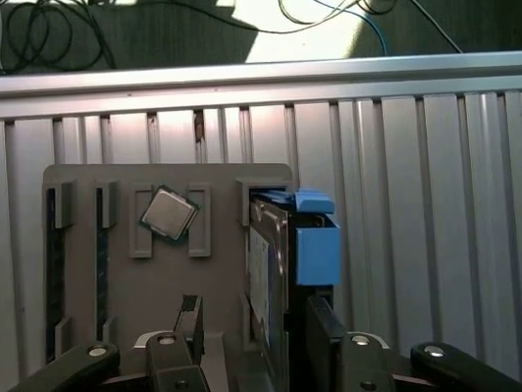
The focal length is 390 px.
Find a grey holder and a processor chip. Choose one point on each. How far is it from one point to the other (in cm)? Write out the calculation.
Grey holder: pixel (129, 305), depth ~ 31.8 cm
Processor chip: pixel (170, 213), depth ~ 31.2 cm
Difference across the image ~ 8.4 cm
Depth difference = 31.8 - 31.2 = 0.6 cm
Straight-line distance = sqrt(difference across the image**2 + depth difference**2) = sqrt(8.4**2 + 0.6**2) = 8.4 cm
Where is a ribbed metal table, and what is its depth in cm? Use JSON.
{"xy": [467, 216], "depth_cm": 34.9}
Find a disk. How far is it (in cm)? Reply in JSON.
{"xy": [268, 264], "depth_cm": 21.1}
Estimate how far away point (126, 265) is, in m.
0.319
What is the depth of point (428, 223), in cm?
34.7
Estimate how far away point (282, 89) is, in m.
0.342
